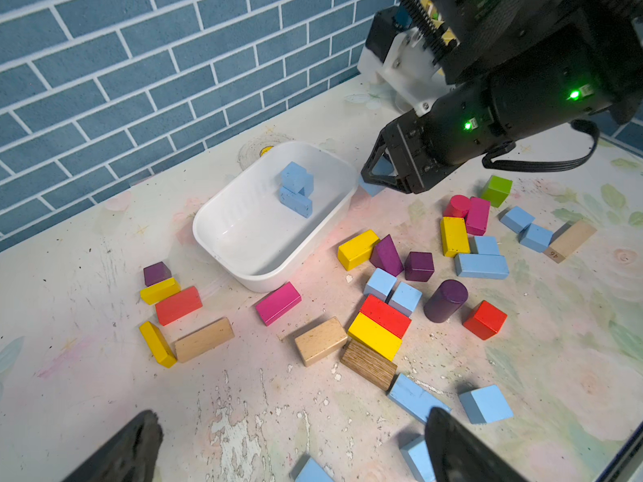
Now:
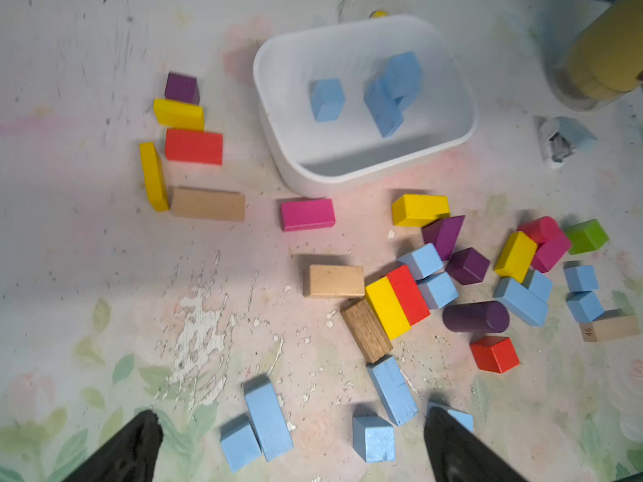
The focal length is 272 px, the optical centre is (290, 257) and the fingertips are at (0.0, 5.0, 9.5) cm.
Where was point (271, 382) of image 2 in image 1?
[313, 457]
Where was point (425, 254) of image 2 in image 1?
[378, 278]
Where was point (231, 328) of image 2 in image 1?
[259, 428]
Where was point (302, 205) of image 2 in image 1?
[271, 298]
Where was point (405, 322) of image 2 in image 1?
[395, 338]
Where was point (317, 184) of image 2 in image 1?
[272, 278]
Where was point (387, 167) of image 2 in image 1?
[315, 235]
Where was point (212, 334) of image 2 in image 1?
[247, 443]
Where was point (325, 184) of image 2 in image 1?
[278, 274]
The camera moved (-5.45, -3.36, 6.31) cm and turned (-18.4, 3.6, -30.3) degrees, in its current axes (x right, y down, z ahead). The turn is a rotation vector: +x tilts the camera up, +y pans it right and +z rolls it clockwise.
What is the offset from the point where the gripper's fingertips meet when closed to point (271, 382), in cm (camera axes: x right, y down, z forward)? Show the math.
Same point in image 1: (313, 457)
Lens distortion: small
Without the rotation = (313, 457) rotated by (18.4, -3.6, 30.3) degrees = (226, 332)
Disparity in y = 332 − 382 = -50 px
Pixels from centre = 332 − 257 = 75 px
Depth = (focal length × move down − pixels from centre × move ahead) / disparity = (272 × (-3.36) − 75 × 6.31) / (-50) = (-913.92 − 473.25) / (-50) = -1387.17 / (-50) = 27.7 cm
Right of the camera ≈ -1.9 cm
Down from the camera ≈ 11.9 cm
From the fingertips = (right, down, depth) − fingertips = (-1.9, 11.9, 27.7) − (0.0, 5.0, 9.5) = (-1.9, 6.9, 18.2) cm
Between the fingers? no
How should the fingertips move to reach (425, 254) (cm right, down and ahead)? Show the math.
Same point in image 1: (378, 278)
Lens distortion: small
Without the rotation = (378, 278) rotated by (18.4, -3.6, 30.3) degrees = (361, 231)
Disparity in x = 361 − 425 = -64 px
Pixels from centre = 361 − 290 = 71 px
Depth = (focal length × move right − pixels from centre × move ahead) / disparity = (272 × (-5.45) − 71 × 6.31) / (-64) = (-1482.4 − 448.01) / (-64) = -1930.41 / (-64) = 30.2 cm
Right of the camera = (x − centre x) × depth / focal length = (425 − 290) × 30.2 / 272 = 15.0 cm
Down from the camera = (y − centre y) × depth / focal length = (254 − 257) × 30.2 / 272 = -0.3 cm
From the fingertips = (right, down, depth) − fingertips = (15.0, -0.3, 30.2) − (0.0, 5.0, 9.5) = (15.0, -5.3, 20.7) cm
Between the fingers? no
